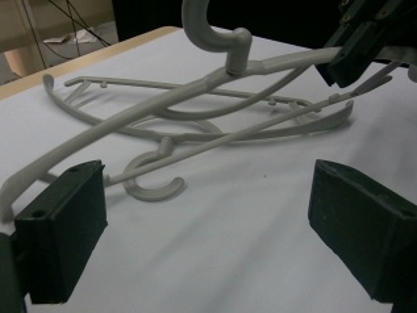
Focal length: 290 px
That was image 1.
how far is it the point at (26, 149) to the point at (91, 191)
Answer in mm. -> approx. 287mm
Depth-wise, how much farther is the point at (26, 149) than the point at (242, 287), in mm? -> approx. 101mm
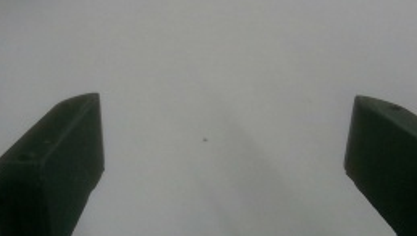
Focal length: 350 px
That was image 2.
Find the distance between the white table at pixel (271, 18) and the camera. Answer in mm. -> approx. 261mm
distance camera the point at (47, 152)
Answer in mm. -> approx. 69mm
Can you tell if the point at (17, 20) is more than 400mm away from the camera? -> no
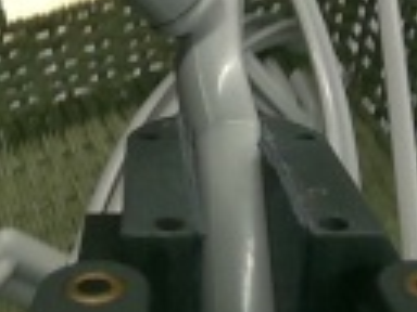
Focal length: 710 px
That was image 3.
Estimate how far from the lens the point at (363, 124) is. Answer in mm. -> approx. 380mm
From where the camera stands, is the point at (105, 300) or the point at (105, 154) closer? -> the point at (105, 300)
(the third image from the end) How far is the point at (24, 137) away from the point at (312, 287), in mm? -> approx. 341mm
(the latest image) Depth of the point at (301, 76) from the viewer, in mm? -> approx. 391mm
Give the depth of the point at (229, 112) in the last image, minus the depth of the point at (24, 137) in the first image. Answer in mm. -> -226mm
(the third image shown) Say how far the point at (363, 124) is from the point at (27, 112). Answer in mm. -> approx. 178mm
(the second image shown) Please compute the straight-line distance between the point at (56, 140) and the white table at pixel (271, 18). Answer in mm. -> approx. 219mm
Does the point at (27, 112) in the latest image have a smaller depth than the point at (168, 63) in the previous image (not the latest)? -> no
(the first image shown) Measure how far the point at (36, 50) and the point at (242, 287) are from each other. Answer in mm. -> approx. 1741mm
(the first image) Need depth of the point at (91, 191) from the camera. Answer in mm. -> approx. 84mm
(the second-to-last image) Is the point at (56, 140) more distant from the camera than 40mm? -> yes
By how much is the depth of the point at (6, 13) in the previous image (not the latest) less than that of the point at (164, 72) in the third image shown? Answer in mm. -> 106mm
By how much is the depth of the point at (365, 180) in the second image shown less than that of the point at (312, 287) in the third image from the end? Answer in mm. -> 119mm
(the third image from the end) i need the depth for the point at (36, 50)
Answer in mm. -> approx. 1485mm
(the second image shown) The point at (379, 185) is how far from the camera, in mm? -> approx. 91mm
